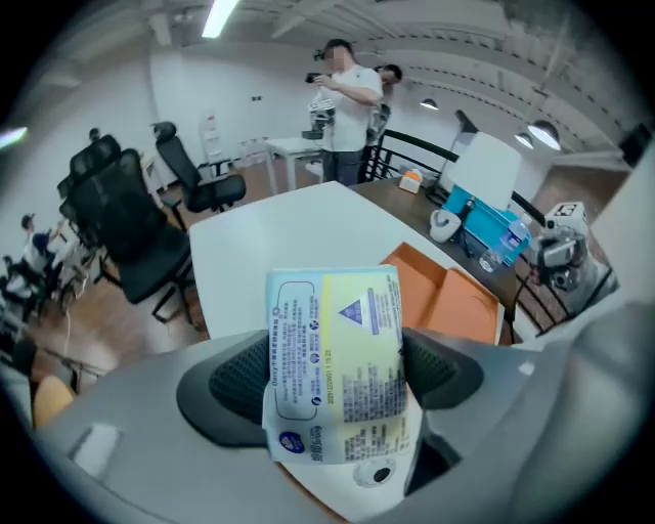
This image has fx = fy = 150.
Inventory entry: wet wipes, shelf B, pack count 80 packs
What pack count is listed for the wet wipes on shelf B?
80 packs

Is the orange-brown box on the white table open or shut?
Open

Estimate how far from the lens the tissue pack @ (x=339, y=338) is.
approx. 7.8 cm

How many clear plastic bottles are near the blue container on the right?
There is one clear plastic bottle.

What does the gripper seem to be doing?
It seems to be holding a printed soft packet over a white table.

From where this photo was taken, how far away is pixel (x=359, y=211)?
approx. 50.0 cm

